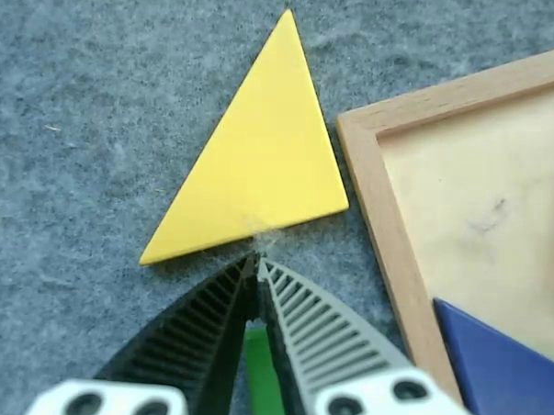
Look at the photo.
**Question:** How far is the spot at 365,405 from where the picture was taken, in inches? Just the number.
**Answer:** 3

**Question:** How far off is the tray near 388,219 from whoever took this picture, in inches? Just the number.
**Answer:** 5

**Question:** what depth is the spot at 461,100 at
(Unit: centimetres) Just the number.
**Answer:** 13

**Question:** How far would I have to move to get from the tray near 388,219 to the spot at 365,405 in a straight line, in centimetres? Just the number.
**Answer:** 7

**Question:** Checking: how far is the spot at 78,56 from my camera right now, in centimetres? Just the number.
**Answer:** 14

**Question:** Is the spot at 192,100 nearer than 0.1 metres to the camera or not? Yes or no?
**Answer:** no

